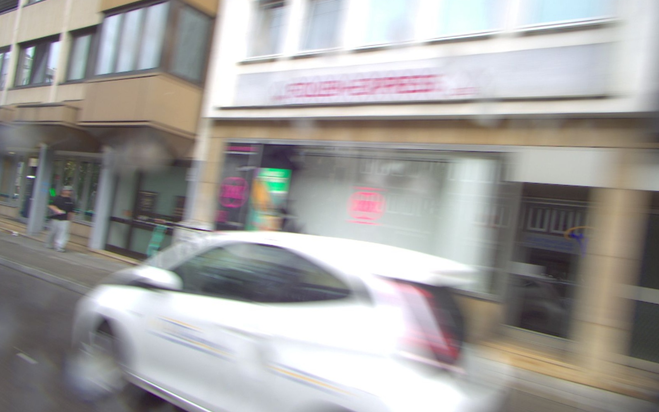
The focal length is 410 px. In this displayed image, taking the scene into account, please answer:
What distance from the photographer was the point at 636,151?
15.8ft

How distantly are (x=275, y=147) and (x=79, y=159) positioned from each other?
925 cm

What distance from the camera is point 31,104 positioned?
1332 centimetres

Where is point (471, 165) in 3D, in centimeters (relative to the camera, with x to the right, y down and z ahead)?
(207, -56, 590)

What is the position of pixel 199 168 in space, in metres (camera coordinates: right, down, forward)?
(-2.81, -0.77, 9.01)

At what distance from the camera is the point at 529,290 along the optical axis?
8208mm

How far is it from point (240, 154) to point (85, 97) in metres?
4.44

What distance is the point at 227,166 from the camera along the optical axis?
8463 mm

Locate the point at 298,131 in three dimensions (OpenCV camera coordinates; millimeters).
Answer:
(-563, -1302, 7626)

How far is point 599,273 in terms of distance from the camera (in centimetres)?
481

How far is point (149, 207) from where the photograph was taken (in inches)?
396

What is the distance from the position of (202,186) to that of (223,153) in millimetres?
857

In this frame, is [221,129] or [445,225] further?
[221,129]

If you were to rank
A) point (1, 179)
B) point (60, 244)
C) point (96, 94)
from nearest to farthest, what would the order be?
point (96, 94) → point (60, 244) → point (1, 179)

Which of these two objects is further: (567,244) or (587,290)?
(567,244)

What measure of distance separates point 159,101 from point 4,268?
14.2ft

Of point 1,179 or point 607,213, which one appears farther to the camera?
point 1,179

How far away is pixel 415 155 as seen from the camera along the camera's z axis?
22.4ft

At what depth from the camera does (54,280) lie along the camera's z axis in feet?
23.7

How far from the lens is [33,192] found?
1476 centimetres

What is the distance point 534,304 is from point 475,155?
4.03 metres

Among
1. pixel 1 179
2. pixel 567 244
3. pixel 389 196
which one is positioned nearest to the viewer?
pixel 389 196

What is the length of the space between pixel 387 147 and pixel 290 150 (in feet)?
7.01
